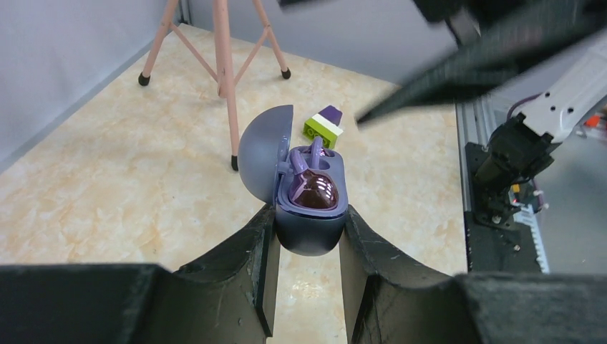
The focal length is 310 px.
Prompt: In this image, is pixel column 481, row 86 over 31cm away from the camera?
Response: no

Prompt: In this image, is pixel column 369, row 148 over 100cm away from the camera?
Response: no

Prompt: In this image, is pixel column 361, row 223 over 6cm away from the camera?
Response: yes

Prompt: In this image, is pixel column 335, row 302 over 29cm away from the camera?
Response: yes

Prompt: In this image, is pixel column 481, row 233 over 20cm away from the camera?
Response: yes

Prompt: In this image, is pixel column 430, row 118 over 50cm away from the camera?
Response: yes

